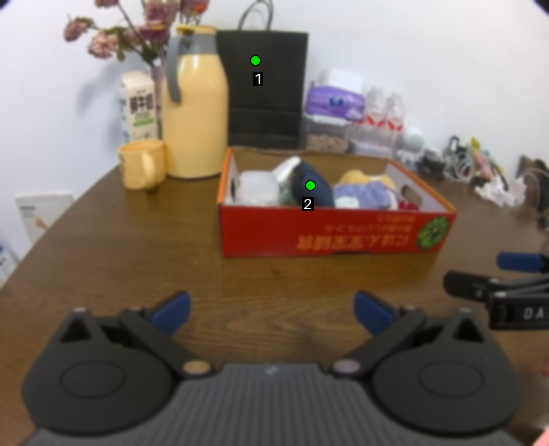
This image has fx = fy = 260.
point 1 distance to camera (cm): 50.0
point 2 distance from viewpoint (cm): 30.4
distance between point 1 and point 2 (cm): 39.9
